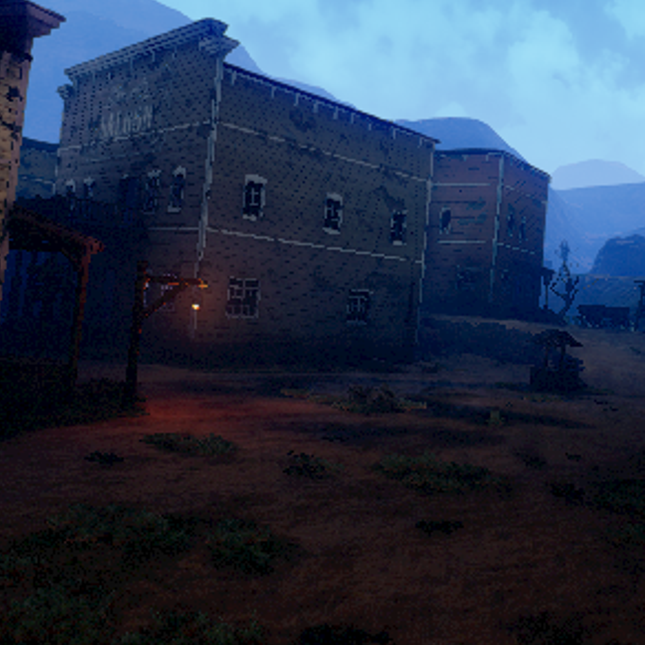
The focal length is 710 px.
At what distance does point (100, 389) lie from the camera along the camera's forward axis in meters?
17.9

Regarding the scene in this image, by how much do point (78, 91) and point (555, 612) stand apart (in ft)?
117

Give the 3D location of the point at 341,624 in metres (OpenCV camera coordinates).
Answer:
(0.24, 2.71, 6.74)

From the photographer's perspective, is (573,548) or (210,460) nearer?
(573,548)

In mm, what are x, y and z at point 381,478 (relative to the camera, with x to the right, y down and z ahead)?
(1074, 2562, 12065)

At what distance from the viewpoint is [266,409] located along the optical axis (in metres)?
18.4

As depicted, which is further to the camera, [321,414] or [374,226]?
[374,226]

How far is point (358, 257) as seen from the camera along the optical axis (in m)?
32.0

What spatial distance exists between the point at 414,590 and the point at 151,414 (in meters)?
10.5

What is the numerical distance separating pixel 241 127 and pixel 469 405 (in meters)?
14.2

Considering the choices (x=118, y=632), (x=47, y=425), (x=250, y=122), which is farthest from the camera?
(x=250, y=122)

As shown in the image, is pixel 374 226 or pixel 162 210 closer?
pixel 162 210

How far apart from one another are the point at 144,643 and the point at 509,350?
33.0m

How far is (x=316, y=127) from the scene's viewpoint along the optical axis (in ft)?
97.9

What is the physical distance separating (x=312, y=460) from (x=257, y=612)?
5.81 meters

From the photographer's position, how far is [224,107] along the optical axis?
27.1 metres

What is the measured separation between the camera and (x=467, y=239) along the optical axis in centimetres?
4674

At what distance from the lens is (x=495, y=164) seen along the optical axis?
149 ft

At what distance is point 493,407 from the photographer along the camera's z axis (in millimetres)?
20526

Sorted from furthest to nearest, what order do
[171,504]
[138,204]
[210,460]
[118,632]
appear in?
[138,204], [210,460], [171,504], [118,632]

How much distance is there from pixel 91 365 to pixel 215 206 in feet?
22.8

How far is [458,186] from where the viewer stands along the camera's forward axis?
47267 mm

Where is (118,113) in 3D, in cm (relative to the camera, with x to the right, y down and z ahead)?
(-868, -937, 3299)
